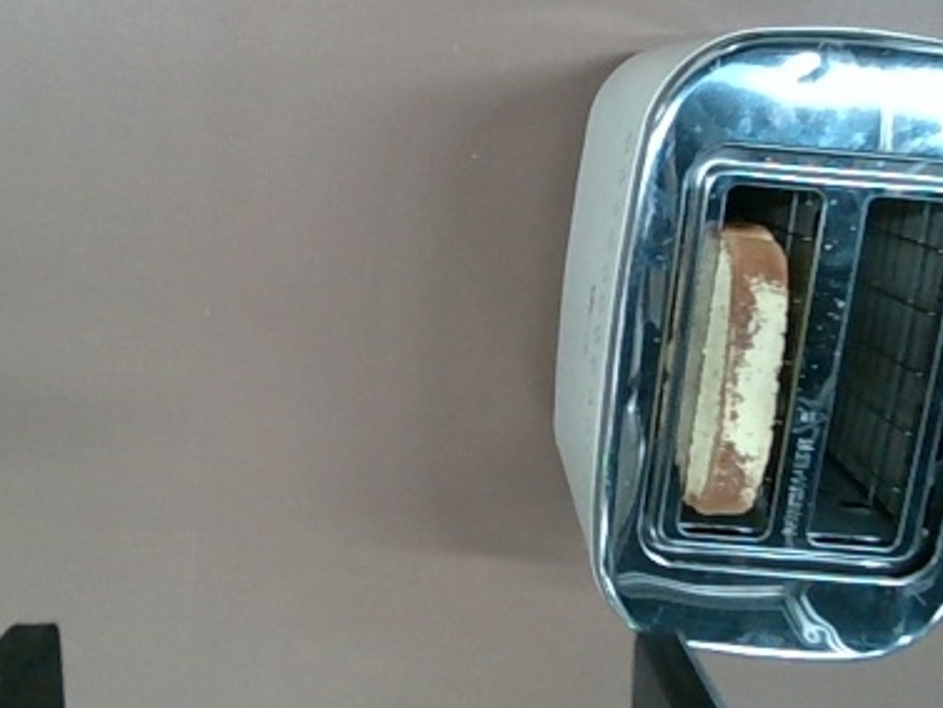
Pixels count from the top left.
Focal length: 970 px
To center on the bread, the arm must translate right.
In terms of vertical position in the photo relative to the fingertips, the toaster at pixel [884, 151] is further up.
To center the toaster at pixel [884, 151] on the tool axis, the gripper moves 178 mm to the right and 91 mm up.
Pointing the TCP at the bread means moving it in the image up.
